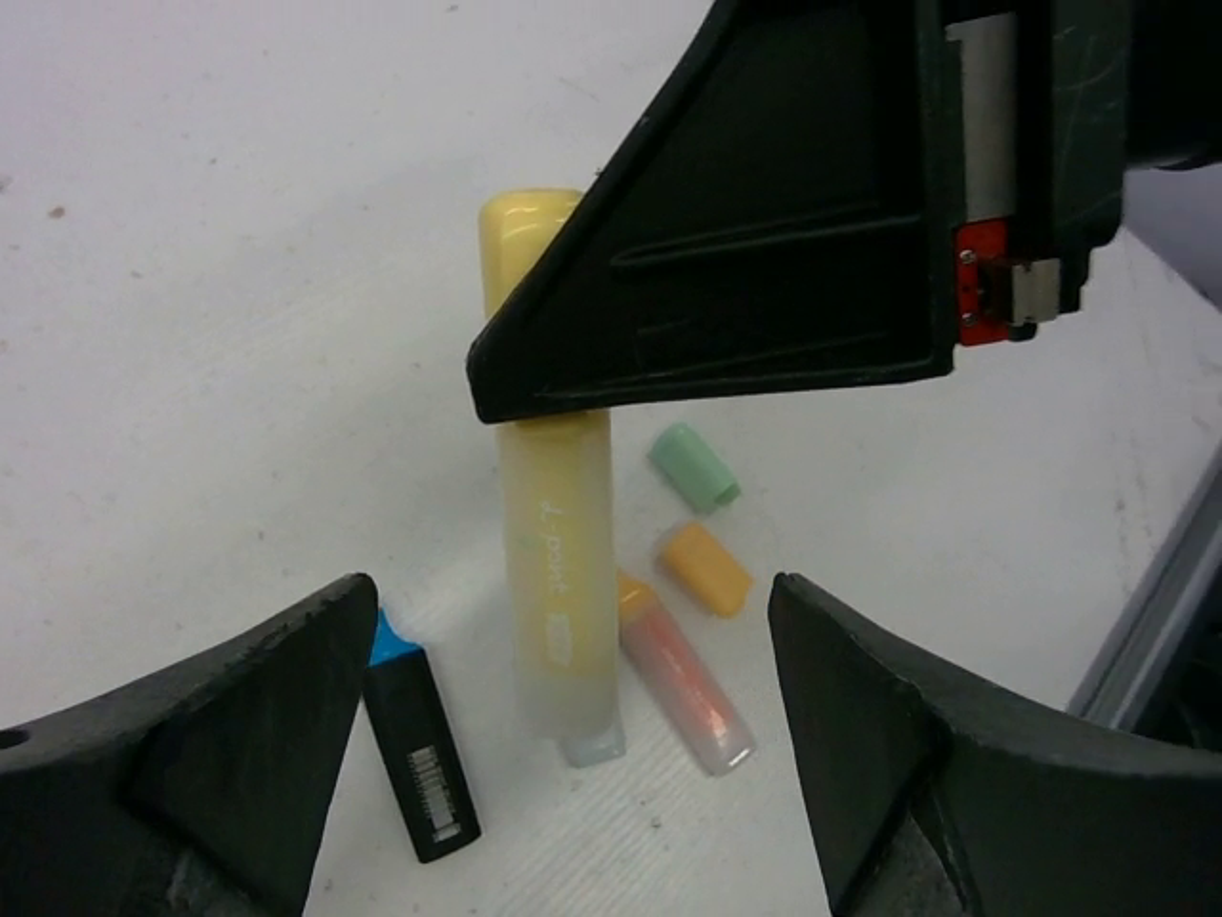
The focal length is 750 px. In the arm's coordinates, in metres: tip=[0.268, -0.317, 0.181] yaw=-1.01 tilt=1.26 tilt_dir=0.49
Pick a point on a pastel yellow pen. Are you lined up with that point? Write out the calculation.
Pastel yellow pen: pixel (554, 457)
Going straight down, the gripper lands at: (575, 596)
Error right in the image ≈ -0.008 m
Error up in the image ≈ 0.023 m
Image right, in the arm's axes = (cos(yaw), sin(yaw)) = (cos(-1.01), sin(-1.01)) = (0.532, -0.847)
Image up, in the arm's axes = (-sin(yaw), cos(yaw)) = (0.847, 0.532)
Move = error right · image right + error up · image up = -0.008 · (0.532, -0.847) + 0.023 · (0.847, 0.532) = (0.015, 0.019) m
Target = tip + move = (0.268, -0.317) + (0.015, 0.019) = (0.283, -0.298) m
Length of the move = √(0.015² + 0.019²) = 0.024 m
Lined up (within 0.02 m)? 0.024 ≥ 0.02, so no
